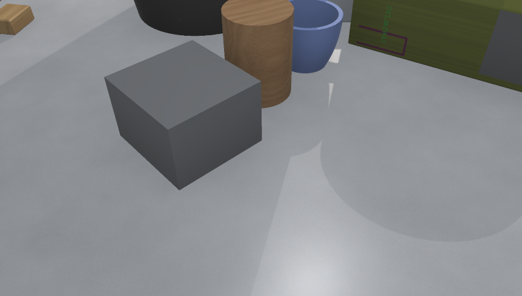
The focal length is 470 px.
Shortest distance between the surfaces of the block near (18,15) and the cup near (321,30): 20.6 cm
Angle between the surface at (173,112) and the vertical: 90°
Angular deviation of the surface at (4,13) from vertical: 90°
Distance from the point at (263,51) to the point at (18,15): 22.5 cm
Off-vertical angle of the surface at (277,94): 0°
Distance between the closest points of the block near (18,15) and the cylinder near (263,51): 18.7 cm
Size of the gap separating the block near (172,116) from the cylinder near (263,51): 1.2 cm
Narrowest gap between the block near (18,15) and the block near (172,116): 16.6 cm
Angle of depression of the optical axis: 42°
